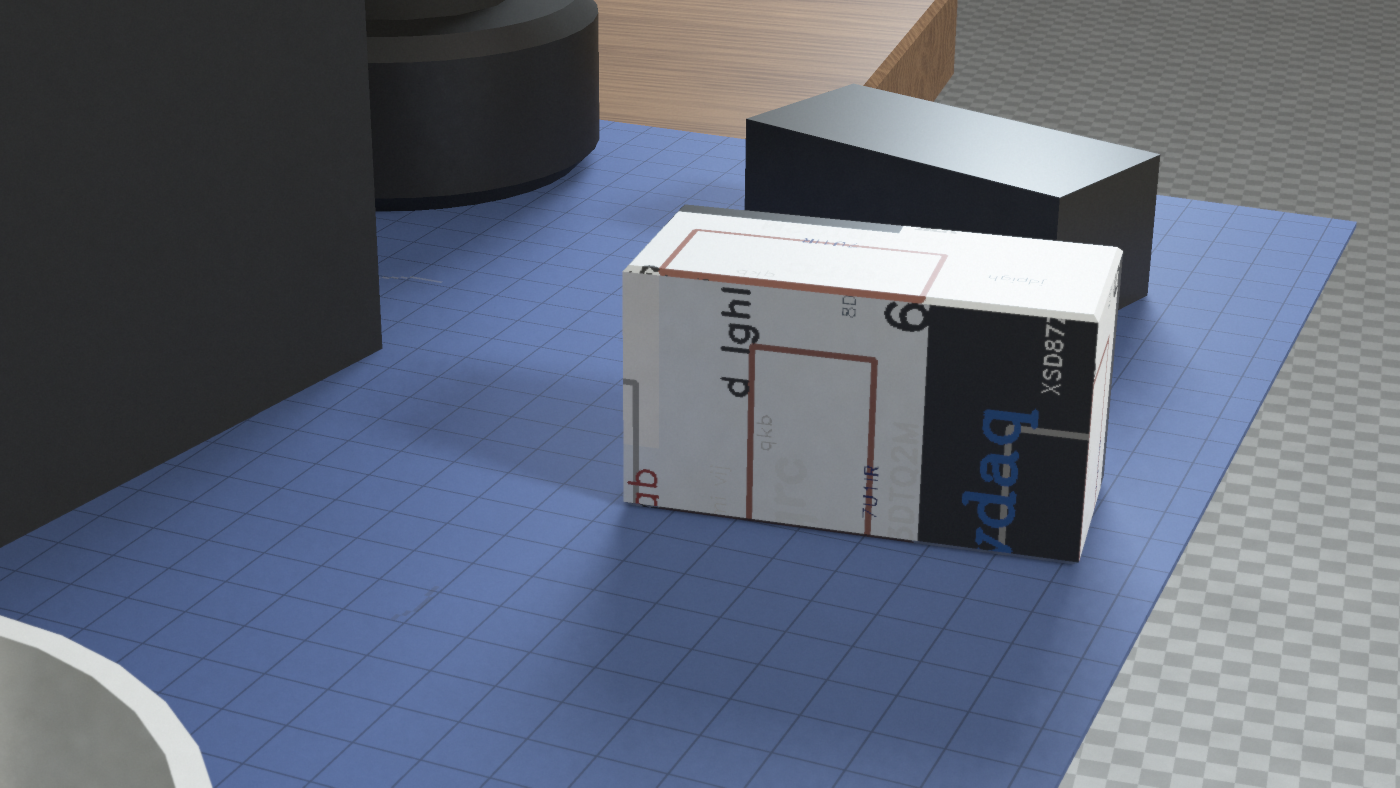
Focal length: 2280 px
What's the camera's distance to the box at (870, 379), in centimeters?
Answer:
The camera is 31.0 centimetres from the box at (870, 379).
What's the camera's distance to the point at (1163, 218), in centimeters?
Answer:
The camera is 44.9 centimetres from the point at (1163, 218).
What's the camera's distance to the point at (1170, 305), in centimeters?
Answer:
The camera is 40.5 centimetres from the point at (1170, 305).
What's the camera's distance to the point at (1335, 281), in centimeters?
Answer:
The camera is 256.5 centimetres from the point at (1335, 281).
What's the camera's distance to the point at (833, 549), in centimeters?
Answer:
The camera is 31.7 centimetres from the point at (833, 549).
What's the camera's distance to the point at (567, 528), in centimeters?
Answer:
The camera is 32.2 centimetres from the point at (567, 528).
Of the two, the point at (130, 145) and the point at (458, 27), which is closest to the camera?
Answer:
It looks like the point at (130, 145) is nearer.
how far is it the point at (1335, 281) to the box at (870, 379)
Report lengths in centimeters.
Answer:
About 236.2 centimetres apart.
